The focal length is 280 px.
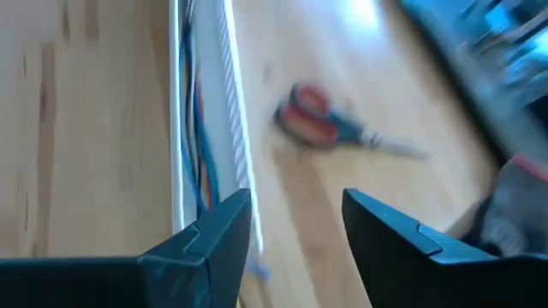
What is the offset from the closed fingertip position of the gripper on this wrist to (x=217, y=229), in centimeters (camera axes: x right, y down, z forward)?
(-2.5, 0.0, -3.9)

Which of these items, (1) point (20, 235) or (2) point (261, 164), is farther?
(2) point (261, 164)

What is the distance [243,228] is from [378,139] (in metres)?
0.251

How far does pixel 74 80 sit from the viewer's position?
0.223m

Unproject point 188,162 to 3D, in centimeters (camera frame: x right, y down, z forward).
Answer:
(-6.9, 0.6, 22.5)

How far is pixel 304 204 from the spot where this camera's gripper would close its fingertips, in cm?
13.8

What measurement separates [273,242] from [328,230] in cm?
5.2

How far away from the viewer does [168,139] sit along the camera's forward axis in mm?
228

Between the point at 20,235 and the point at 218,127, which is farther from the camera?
the point at 218,127

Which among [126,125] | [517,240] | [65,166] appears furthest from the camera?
[517,240]

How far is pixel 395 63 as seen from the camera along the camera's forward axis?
38.5cm

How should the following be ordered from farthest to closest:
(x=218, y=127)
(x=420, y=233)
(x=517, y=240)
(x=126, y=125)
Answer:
(x=517, y=240), (x=218, y=127), (x=126, y=125), (x=420, y=233)

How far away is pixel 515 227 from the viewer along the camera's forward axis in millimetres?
306

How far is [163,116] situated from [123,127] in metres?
0.032

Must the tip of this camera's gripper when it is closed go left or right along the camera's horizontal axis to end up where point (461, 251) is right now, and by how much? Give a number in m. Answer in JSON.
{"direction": "right", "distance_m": 0.031}

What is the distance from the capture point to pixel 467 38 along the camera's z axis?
470 mm

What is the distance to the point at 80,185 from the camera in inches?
7.57

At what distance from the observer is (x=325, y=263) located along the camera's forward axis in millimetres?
227

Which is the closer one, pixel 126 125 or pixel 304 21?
pixel 126 125

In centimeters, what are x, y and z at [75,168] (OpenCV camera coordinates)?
(-14.1, 0.9, 19.6)

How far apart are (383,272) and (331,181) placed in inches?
7.43

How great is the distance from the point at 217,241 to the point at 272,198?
17.3 centimetres

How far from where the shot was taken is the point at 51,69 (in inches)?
8.70

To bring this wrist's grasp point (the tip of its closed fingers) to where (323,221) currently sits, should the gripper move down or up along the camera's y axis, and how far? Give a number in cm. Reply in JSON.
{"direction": "down", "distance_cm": 3.9}

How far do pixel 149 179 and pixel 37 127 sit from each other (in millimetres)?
87

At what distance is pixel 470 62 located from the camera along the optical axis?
1.421 ft

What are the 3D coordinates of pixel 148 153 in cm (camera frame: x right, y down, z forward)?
(-9.8, -0.1, 21.7)
